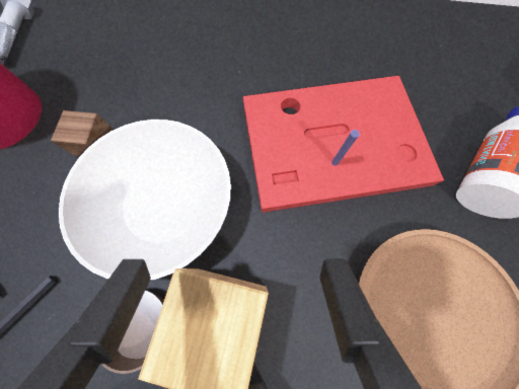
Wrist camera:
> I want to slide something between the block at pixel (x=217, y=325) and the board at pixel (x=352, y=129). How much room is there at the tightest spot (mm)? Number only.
61
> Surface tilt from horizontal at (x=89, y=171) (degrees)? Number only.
59
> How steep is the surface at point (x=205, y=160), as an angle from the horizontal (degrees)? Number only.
52
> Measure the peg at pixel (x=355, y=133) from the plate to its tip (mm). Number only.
48
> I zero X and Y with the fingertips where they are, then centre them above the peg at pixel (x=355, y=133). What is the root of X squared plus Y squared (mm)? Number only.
123
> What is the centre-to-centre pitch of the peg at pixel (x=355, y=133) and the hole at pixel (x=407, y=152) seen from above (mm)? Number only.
69
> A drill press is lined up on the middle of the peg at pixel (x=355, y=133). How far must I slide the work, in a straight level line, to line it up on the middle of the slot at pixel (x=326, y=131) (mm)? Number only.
34
